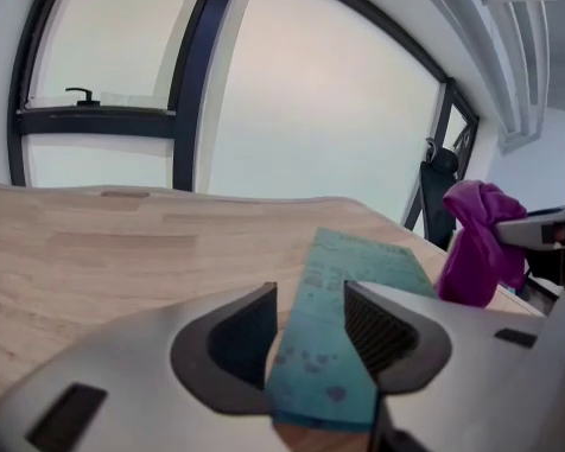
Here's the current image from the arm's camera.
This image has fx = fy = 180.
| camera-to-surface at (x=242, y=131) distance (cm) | 70.0 |
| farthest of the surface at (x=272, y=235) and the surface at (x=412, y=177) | surface at (x=412, y=177) |
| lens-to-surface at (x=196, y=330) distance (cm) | 5.7 |
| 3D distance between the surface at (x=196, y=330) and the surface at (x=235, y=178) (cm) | 80.8 |
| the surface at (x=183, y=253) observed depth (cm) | 23.4 |
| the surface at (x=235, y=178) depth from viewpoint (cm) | 80.2 |
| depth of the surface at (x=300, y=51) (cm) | 56.6 |
